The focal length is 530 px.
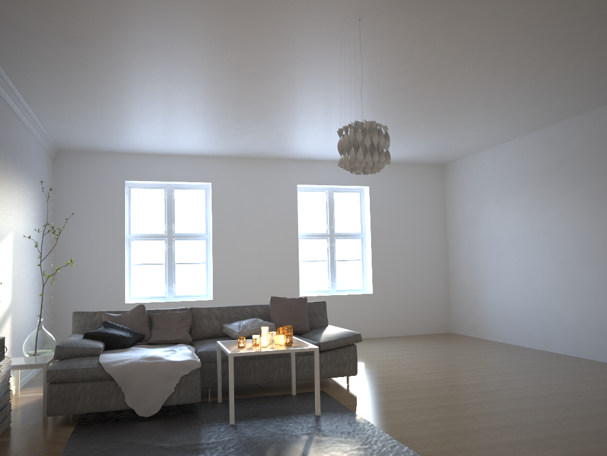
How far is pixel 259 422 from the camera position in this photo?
376cm

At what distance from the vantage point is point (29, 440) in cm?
348

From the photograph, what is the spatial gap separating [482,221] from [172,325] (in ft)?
16.1

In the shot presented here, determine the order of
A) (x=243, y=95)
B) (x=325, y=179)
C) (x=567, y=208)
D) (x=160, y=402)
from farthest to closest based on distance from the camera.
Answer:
(x=325, y=179) → (x=567, y=208) → (x=243, y=95) → (x=160, y=402)

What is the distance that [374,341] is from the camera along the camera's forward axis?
25.9 ft

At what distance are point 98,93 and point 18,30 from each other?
130cm

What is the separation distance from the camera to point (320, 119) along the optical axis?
5985 millimetres

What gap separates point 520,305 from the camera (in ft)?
23.1

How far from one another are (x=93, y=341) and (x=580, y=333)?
17.1 ft

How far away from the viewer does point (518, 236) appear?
707 cm

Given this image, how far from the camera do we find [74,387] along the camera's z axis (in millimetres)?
3780

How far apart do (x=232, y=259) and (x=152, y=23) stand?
4.51m

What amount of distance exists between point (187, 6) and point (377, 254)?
566 centimetres

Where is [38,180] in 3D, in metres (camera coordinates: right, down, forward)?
(-3.13, -0.66, 6.20)

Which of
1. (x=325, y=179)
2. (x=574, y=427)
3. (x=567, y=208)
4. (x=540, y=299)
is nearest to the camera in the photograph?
(x=574, y=427)

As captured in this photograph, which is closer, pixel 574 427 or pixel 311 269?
pixel 574 427

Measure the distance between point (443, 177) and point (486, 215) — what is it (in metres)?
1.33

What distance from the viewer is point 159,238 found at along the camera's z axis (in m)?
7.68

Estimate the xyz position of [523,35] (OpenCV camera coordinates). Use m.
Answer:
(1.64, -1.50, 3.92)

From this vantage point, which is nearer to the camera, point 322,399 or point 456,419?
point 456,419

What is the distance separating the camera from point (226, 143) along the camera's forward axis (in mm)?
6979

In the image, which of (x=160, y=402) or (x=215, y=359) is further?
(x=215, y=359)

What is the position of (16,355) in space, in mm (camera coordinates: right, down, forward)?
(-2808, 1170, 5149)
